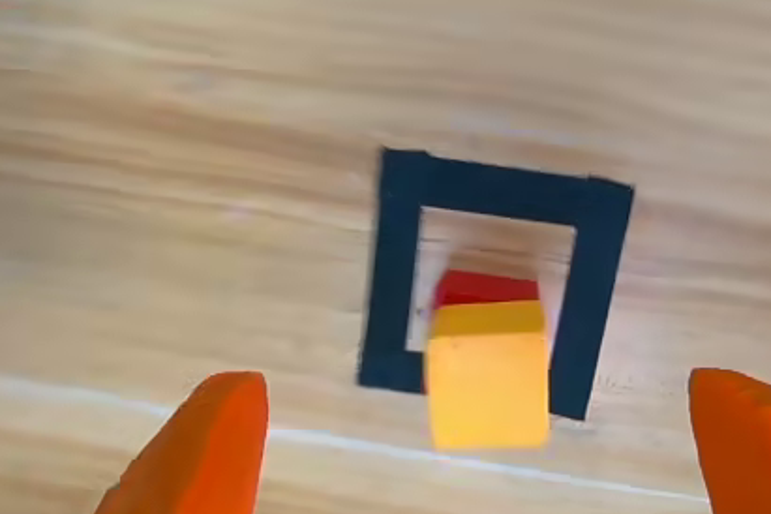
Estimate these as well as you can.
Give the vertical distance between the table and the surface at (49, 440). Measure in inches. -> 0.0
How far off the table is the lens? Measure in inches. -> 11.8
